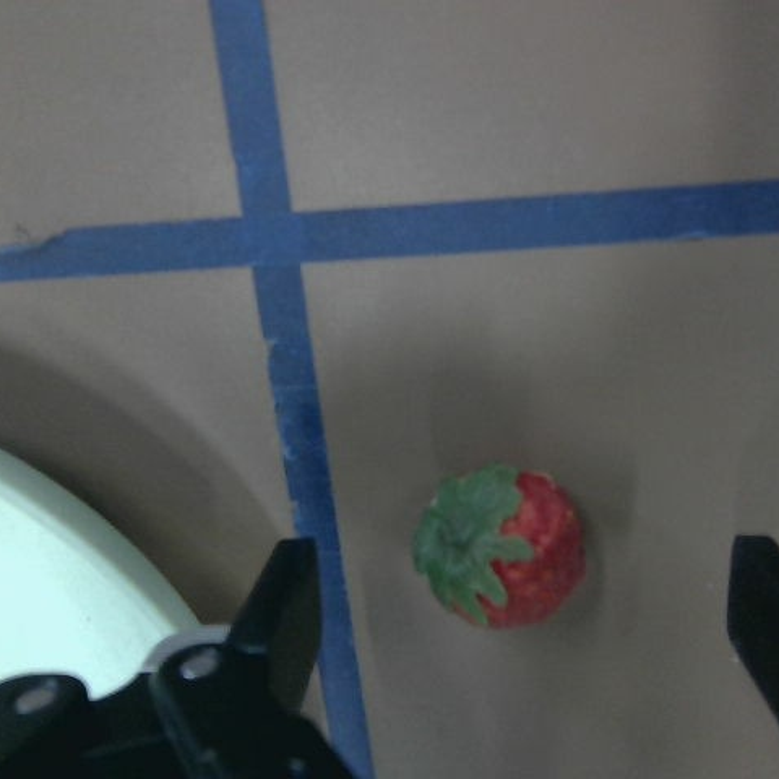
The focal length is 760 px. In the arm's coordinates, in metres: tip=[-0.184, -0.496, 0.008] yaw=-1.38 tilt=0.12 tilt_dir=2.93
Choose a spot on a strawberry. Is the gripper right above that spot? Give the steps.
Strawberry: pixel (497, 542)
Where the gripper would land: (524, 570)
Offset right in the image ≈ -0.005 m
Offset up in the image ≈ 0.018 m
Image right, in the arm's axes = (cos(yaw), sin(yaw)) = (cos(-1.38), sin(-1.38)) = (0.190, -0.982)
Image up, in the arm's axes = (-sin(yaw), cos(yaw)) = (0.982, 0.190)
Move = offset right * image right + offset up * image up = -0.005 * (0.190, -0.982) + 0.018 * (0.982, 0.190) = (0.017, 0.008) m
Target = tip + move = (-0.184, -0.496) + (0.017, 0.008) = (-0.167, -0.488) m
Distance to move = sqrt(0.017^2 + 0.008^2) = 0.019 m
Lined up (within 0.02 m)? 0.019 < 0.02, so yes
